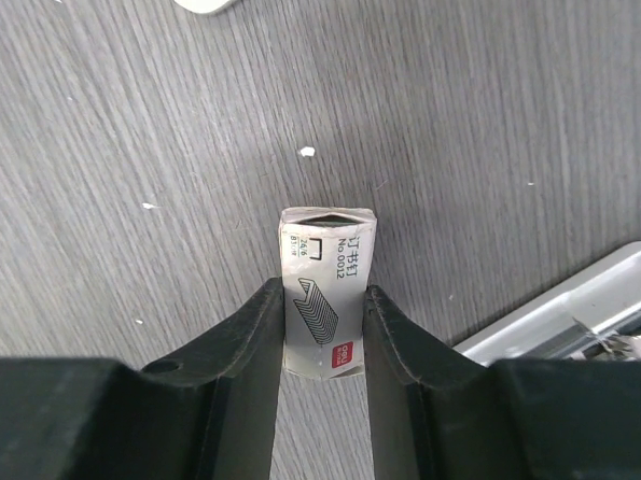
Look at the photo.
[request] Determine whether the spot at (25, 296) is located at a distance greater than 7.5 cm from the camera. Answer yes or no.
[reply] yes
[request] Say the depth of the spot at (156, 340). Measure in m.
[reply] 0.175 m
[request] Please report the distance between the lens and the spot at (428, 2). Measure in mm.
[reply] 135 mm
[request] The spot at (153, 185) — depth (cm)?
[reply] 15.4 cm
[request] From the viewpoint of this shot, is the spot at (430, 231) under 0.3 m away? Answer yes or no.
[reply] yes
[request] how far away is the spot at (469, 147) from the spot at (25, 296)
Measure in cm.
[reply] 18.0 cm
